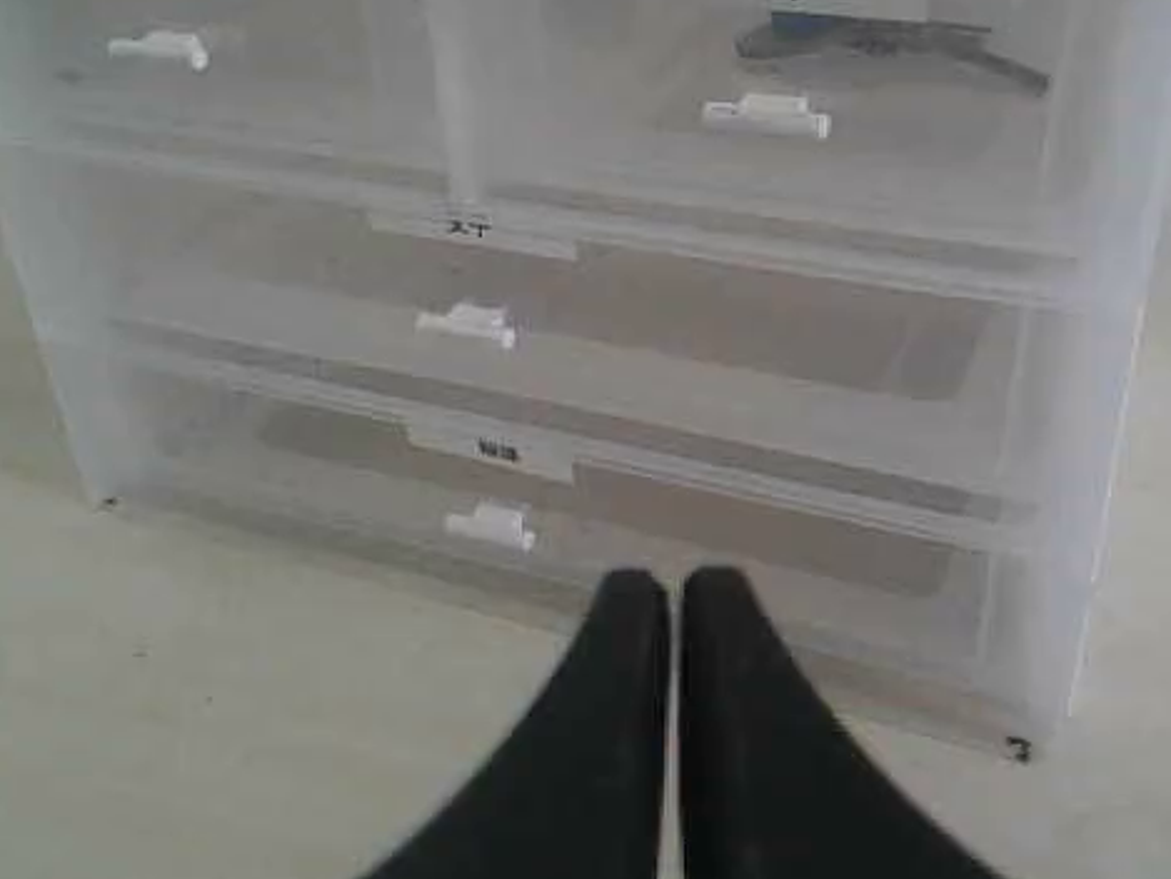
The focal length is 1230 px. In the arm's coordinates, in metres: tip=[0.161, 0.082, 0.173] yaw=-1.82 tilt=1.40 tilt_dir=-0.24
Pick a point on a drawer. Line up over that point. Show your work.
Drawer: pixel (642, 91)
Spot straight below the gripper: below the picture
Gap right in the picture ≈ -0.009 m
Gap up in the picture ≈ 0.211 m
Picture right, in the arm's axes = (cos(yaw), sin(yaw)) = (cos(-1.82), sin(-1.82)) = (-0.247, -0.969)
Picture up, in the arm's axes = (-sin(yaw), cos(yaw)) = (0.969, -0.247)
Move = gap right × picture right + gap up × picture up = -0.009 × (-0.247, -0.969) + 0.211 × (0.969, -0.247) = (0.207, -0.043) m
New position = tip + move = (0.161, 0.082) + (0.207, -0.043) = (0.368, 0.039) m
Distance to move = √(0.207² + (-0.043)²) = 0.211 m
Lined up to begin with (within 0.02 m)? 0.211 ≥ 0.02, so no
